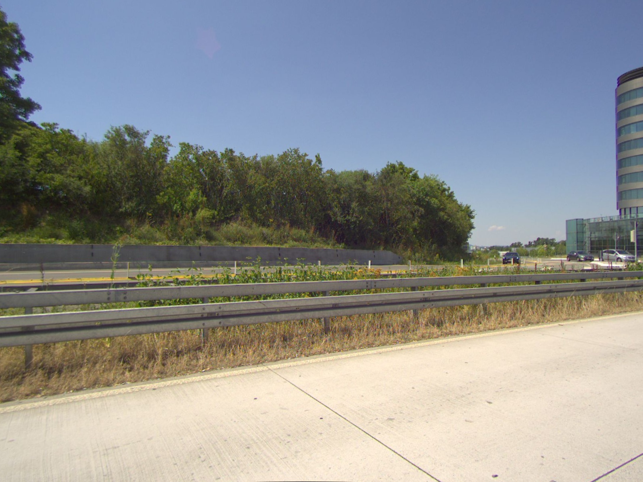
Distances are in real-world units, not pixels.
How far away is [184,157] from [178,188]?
6.25 feet

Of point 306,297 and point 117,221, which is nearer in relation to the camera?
point 306,297

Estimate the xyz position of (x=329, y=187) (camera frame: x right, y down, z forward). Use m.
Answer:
(0.61, -3.96, 30.71)

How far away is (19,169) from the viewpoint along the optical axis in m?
18.4

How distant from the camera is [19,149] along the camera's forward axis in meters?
19.4

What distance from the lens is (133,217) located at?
20410 mm

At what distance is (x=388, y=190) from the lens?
111 feet

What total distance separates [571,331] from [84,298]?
7.71 metres

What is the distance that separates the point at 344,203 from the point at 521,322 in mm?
22185

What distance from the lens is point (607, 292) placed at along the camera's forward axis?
37.1ft

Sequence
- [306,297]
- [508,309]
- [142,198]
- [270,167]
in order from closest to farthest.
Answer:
[306,297], [508,309], [142,198], [270,167]

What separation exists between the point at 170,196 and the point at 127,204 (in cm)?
243

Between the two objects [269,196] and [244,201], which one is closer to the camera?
[244,201]

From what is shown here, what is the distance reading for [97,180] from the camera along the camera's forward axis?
795 inches

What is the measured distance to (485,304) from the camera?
8559mm

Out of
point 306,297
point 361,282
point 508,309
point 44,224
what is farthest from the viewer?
point 44,224

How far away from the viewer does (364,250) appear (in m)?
30.3

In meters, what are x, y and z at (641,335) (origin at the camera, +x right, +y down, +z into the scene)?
(5.49, 1.56, 7.02)

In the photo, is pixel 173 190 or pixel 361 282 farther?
pixel 173 190

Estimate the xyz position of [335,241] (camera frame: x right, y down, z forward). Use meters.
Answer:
(0.98, 0.04, 28.11)

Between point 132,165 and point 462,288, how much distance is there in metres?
19.2

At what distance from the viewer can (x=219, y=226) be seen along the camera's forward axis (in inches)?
915

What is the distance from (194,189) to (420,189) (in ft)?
77.7
